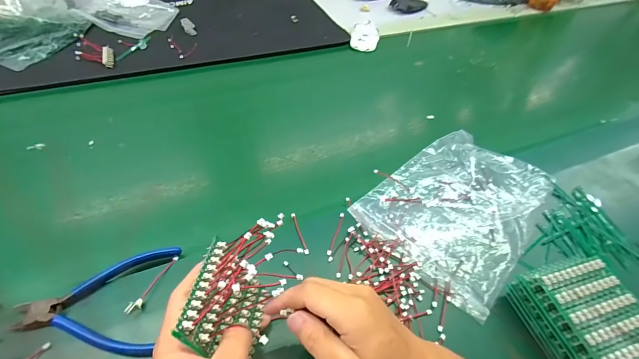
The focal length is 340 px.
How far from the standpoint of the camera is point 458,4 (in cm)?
89.7

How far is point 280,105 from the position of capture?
2.359ft

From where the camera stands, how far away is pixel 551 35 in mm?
990

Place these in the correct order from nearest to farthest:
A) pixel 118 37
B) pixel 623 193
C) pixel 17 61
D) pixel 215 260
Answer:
pixel 215 260
pixel 623 193
pixel 17 61
pixel 118 37

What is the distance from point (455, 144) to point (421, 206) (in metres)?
0.13

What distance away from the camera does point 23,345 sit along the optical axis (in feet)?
0.99

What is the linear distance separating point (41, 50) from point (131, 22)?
17.9 cm

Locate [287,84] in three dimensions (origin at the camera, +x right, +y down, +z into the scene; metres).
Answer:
(-0.068, -0.202, 0.708)

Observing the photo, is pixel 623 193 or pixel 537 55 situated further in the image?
pixel 537 55

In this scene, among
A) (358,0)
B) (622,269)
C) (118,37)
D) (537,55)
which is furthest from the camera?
(537,55)

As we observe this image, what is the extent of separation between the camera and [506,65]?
1.06m

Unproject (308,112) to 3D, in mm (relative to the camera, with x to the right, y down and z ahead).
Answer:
(-23, -144, 726)

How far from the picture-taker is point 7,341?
0.30 meters

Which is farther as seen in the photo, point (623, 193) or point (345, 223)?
point (623, 193)

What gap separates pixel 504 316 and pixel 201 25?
74.4 centimetres

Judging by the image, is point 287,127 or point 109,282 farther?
point 287,127

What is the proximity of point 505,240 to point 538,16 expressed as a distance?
83.8 cm

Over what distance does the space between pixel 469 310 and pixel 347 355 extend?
17.2 cm

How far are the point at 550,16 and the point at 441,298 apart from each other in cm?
97.5

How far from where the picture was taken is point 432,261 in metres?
0.37

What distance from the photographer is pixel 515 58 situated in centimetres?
103.8

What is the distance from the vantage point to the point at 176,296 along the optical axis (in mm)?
252

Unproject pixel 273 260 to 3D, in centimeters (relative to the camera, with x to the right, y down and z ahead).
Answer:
(-4.8, 8.5, 35.4)
